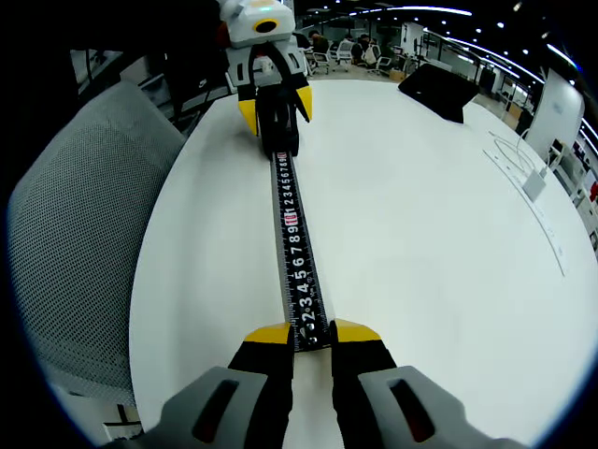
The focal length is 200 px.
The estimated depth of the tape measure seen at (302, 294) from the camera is 12.7 centimetres.
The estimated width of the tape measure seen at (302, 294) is 2.5 centimetres.
